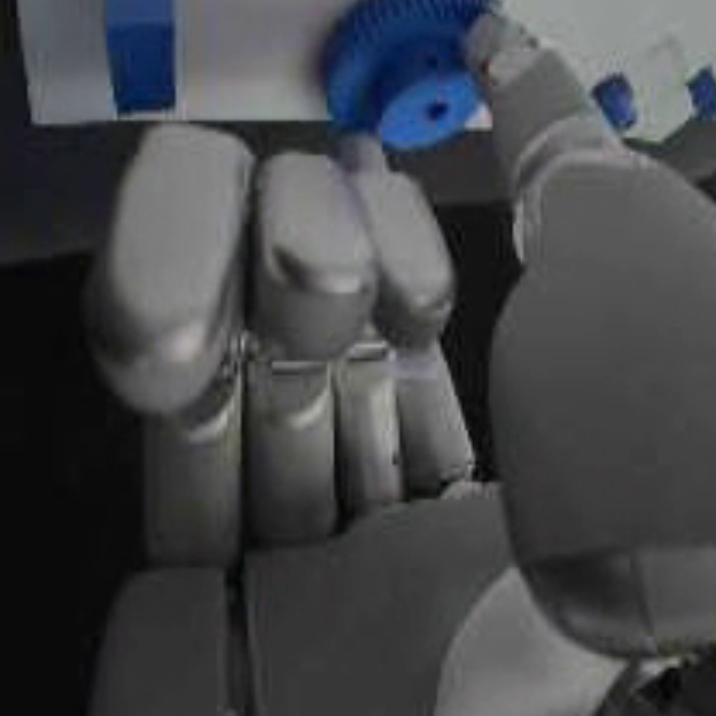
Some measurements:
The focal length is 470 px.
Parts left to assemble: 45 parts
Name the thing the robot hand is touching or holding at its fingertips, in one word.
Gear
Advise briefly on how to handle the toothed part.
Grip it gently by its rim.
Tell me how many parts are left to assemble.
There are 45 parts left to assemble.
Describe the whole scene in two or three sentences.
A grey robotic hand with jointed fingers fills most of the view, its fingers curled and its thumb reaching up on the right. Near the top, a blue toothed part sits by the thumb tip, in front of a pale surface with blue patches. The surroundings are dark.
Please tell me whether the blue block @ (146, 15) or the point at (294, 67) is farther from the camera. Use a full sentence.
Measured from the camera, the farther of the blue block @ (146, 15) and the point at (294, 67) is the point at (294, 67).
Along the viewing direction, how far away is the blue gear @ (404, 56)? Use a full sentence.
The distance from the camera to the blue gear @ (404, 56) is 4 inches.
